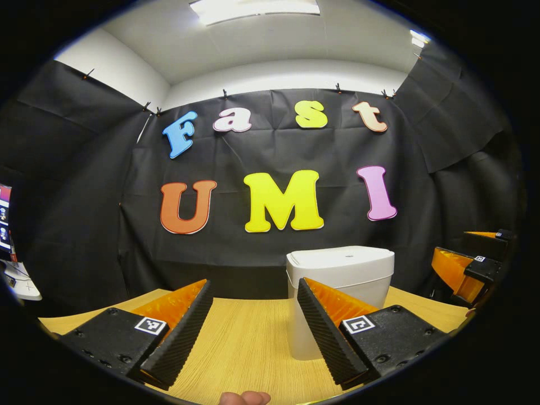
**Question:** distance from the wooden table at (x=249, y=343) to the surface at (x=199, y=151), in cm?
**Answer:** About 88.9 centimetres.

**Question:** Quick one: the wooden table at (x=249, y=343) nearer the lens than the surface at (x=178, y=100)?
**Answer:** Yes

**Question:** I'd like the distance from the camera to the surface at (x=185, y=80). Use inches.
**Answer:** I'd say 48.8 inches.

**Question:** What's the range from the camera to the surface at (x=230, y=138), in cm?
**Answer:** I'd estimate 81.5 centimetres.

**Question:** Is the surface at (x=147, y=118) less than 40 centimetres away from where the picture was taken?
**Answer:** No

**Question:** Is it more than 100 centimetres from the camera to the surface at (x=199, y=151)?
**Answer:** No

